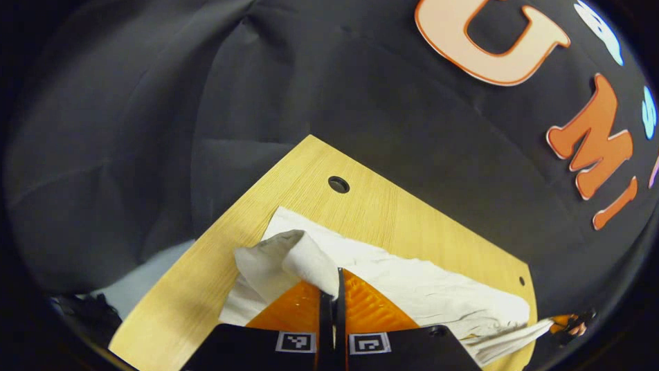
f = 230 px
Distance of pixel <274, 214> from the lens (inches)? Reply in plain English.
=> Pixel <274, 214> has a depth from the camera of 14.5 in.
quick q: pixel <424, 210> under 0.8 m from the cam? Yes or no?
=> Yes
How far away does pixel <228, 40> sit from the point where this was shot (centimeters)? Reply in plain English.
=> The range from the camera to pixel <228, 40> is 33.7 cm.
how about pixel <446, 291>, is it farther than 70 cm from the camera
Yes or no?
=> No
